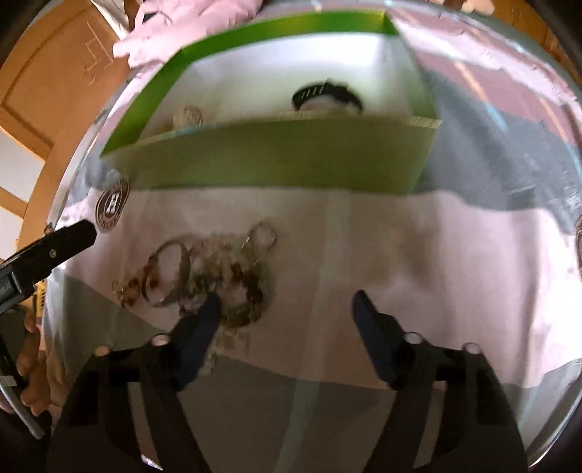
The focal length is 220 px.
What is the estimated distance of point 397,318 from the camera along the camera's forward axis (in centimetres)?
12.1

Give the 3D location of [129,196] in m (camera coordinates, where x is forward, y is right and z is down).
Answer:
(0.225, -0.197, -0.051)

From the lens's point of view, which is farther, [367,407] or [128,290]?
[128,290]

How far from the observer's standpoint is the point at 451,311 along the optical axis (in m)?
0.111

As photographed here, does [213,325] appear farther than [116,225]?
No

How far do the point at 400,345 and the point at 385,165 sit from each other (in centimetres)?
9.7

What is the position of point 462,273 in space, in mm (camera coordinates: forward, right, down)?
(115, 116, 24)

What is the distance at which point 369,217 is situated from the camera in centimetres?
14.6

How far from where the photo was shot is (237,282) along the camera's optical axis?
0.154 meters

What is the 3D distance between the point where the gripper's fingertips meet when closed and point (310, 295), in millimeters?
17

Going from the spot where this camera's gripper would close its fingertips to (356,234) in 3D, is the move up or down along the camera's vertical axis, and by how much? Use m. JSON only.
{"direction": "up", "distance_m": 0.038}

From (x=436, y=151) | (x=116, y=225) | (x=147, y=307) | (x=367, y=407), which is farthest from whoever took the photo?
(x=116, y=225)

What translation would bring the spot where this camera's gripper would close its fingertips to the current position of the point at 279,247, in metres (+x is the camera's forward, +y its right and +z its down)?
(0.027, -0.007, -0.030)

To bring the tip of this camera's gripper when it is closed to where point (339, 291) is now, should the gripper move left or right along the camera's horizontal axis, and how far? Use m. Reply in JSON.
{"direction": "right", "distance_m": 0.032}

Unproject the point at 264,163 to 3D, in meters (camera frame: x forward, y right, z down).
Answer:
(0.142, -0.015, -0.048)

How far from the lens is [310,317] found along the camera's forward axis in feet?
0.445

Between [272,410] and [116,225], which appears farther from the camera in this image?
[116,225]

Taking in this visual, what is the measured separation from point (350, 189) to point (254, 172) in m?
0.070

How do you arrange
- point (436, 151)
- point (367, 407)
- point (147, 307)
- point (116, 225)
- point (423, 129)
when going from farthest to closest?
1. point (116, 225)
2. point (147, 307)
3. point (436, 151)
4. point (367, 407)
5. point (423, 129)

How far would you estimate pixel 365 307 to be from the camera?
3.61 inches

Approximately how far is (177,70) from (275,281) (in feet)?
1.004

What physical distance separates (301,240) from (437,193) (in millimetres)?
107

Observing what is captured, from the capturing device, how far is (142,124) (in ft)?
0.647

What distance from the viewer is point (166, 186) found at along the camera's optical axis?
204 millimetres

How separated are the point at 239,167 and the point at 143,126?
0.165 m

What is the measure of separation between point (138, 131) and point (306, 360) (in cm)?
27.9

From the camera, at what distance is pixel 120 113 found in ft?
1.155
